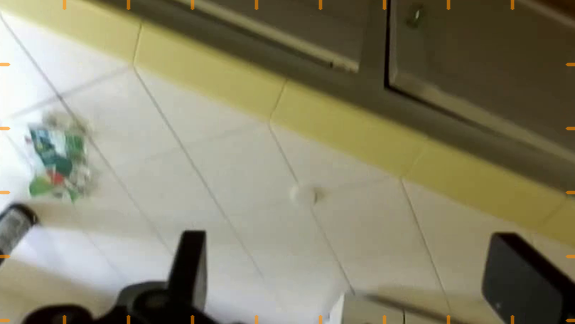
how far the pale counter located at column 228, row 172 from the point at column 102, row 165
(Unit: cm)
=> roughly 16.3 cm
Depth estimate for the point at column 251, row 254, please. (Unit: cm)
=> roughly 67.2 cm
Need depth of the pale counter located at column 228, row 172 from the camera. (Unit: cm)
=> roughly 60.1 cm
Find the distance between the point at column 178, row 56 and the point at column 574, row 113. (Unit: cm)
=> roughly 53.9 cm
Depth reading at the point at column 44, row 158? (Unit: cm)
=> roughly 64.3 cm
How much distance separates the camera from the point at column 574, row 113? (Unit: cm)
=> roughly 73.9 cm
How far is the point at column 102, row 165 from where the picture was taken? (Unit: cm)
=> roughly 63.3 cm
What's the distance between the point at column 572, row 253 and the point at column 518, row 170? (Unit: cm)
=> roughly 12.5 cm
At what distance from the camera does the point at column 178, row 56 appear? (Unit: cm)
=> roughly 52.9 cm
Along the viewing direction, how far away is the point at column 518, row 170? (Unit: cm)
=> roughly 55.7 cm
